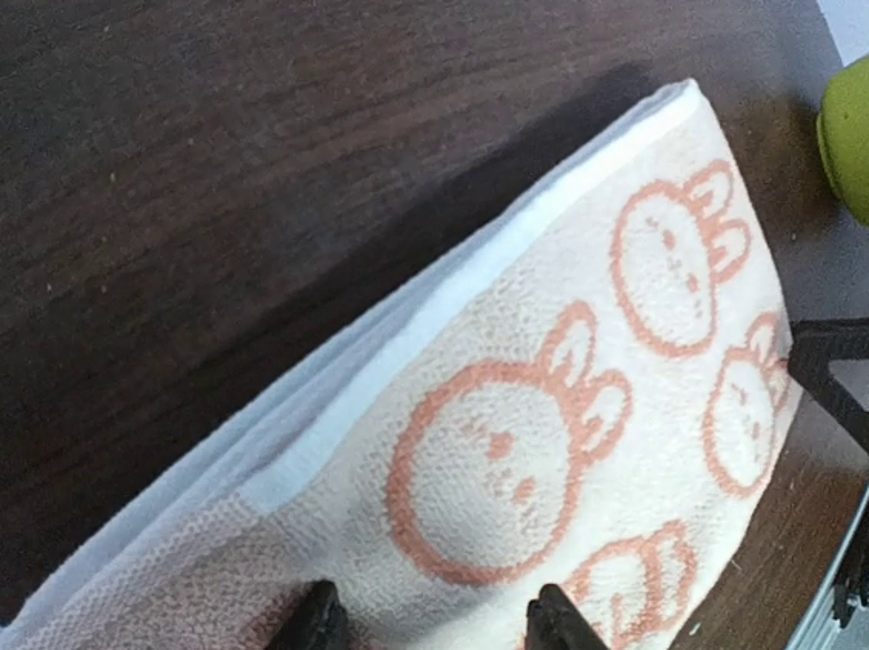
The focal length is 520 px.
Question: Measured only along the gripper's pointing direction, how far away from the fingertips is the cloth at pixel column 563, row 409, in centimetres?
Answer: 3.1 centimetres.

Question: Measured only along the gripper's pointing direction, how far away from the fingertips is the green bowl at pixel column 857, row 142, in centimetres?
Answer: 15.3 centimetres.

Question: Must the jaws be moved left so they line up with the cloth at pixel column 563, row 409?
Answer: No.

Question: Give me the in-plane correction for aiming the gripper at the green bowl at pixel column 857, row 142. I need it in centimetres.
Answer: Right by 21.5 centimetres / up by 10.1 centimetres.

Question: Using the camera on the wrist, should the hand be nudged up or down to point right at the cloth at pixel column 563, row 409?
Answer: Up.

